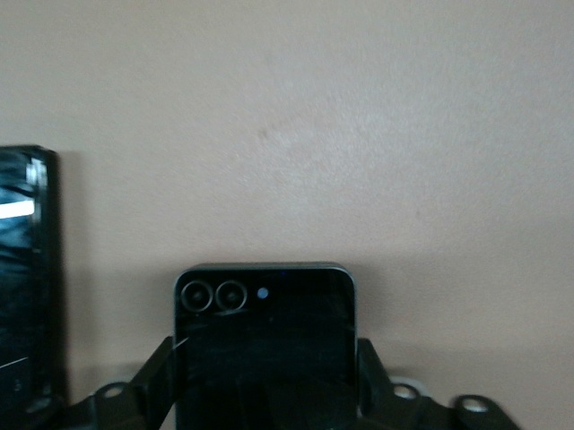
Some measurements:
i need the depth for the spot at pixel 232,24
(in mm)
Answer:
Estimated at 146 millimeters.
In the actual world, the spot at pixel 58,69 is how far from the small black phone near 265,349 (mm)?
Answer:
They're about 145 millimeters apart.
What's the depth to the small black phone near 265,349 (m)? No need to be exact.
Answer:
Looks like 0.13 meters.
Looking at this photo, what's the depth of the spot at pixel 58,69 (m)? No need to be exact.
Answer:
Close to 0.15 meters.
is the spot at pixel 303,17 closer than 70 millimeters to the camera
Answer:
no
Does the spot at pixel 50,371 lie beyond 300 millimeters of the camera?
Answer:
no
